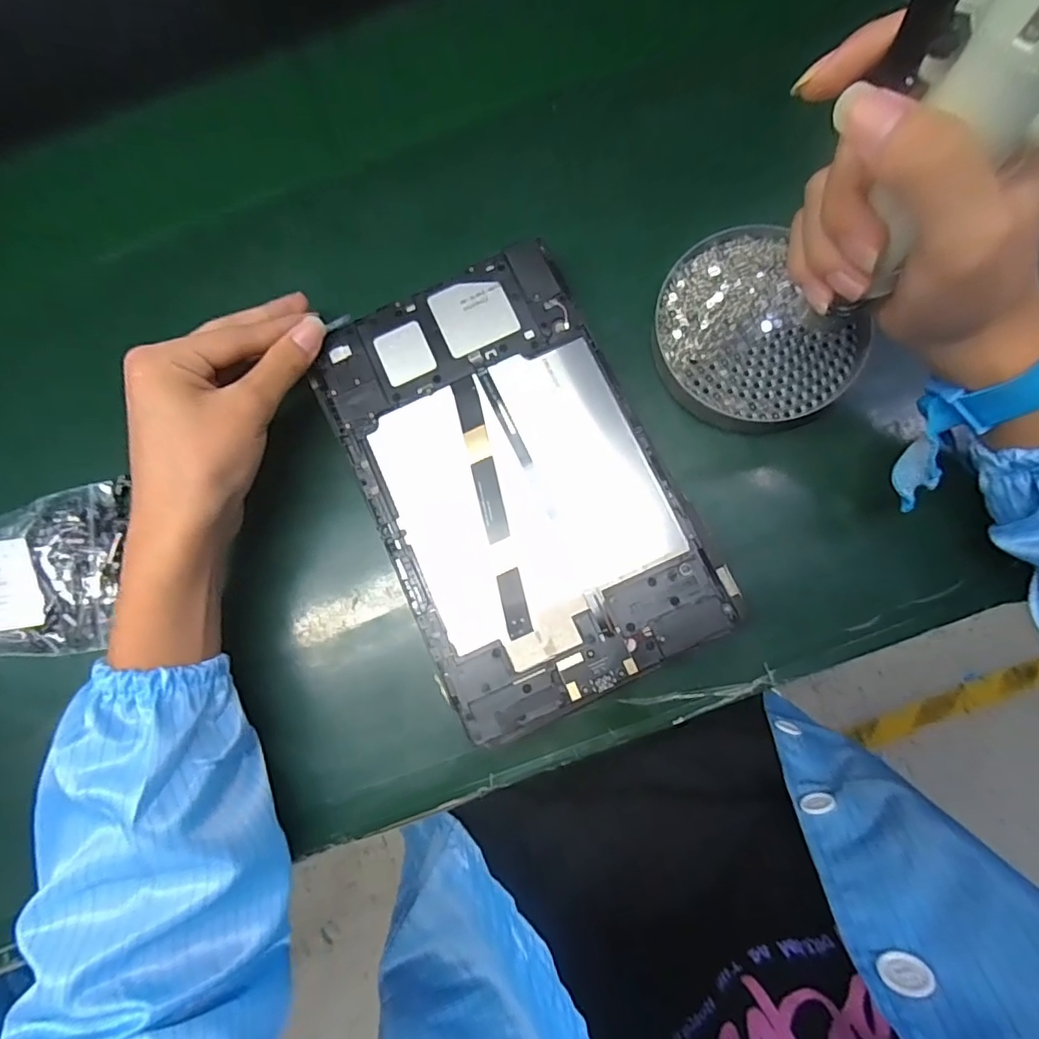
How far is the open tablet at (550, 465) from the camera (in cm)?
29.9
